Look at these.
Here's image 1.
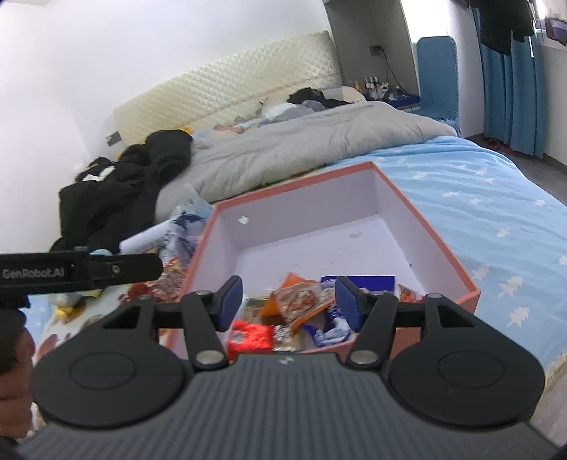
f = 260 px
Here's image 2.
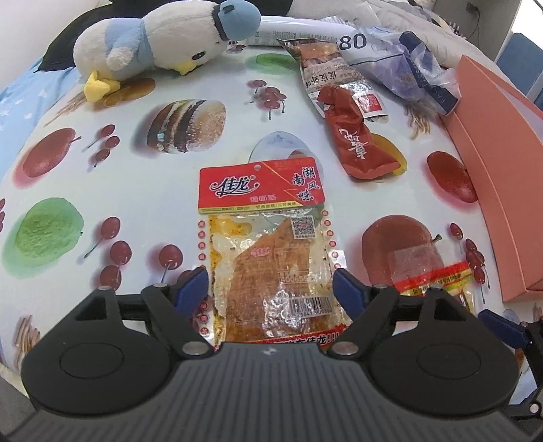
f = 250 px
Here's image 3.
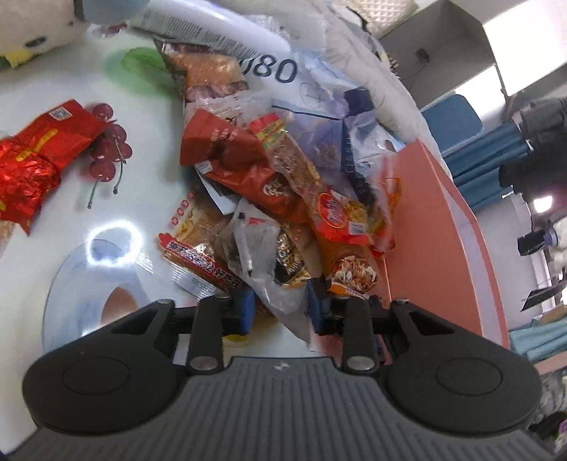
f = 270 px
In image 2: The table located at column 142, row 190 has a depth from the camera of 0.20 metres.
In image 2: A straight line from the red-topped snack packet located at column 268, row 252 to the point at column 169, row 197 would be 0.09 metres long.
